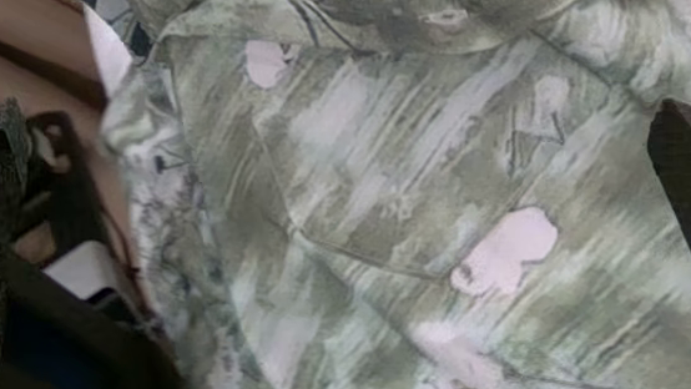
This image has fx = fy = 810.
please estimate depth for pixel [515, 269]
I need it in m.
Maybe 0.342 metres.

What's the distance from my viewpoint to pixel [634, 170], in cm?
Maybe 32.6 centimetres.

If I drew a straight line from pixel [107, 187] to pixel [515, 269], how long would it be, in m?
Straight line: 0.451 metres.

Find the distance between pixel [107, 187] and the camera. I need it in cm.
About 69.4 centimetres from the camera.

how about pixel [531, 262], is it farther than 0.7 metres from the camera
No

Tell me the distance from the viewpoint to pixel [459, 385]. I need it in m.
0.341 metres.

